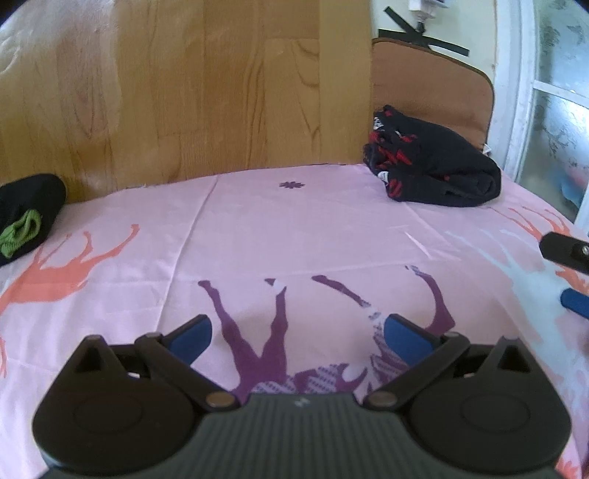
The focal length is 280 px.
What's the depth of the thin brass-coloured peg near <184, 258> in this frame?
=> This photo doesn't show any thin brass-coloured peg.
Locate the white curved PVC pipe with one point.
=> No white curved PVC pipe in view, so I can't say.
